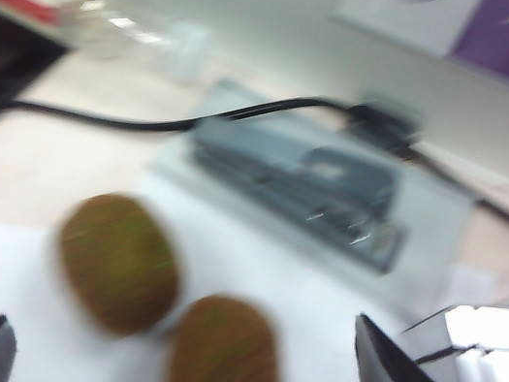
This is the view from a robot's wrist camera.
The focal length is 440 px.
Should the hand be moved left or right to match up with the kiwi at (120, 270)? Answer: Left
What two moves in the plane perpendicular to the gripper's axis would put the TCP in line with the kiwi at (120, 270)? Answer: Left by 2 inches, down by 3 inches
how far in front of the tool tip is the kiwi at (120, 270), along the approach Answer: 3 inches
